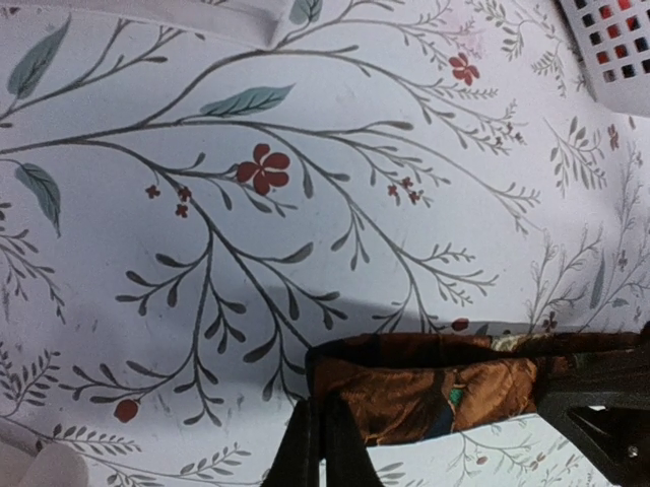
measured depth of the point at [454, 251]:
4.9 in
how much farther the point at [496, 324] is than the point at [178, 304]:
1.4 in
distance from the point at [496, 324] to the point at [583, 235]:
3.0 in
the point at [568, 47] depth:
5.5 in
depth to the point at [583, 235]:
5.9 in
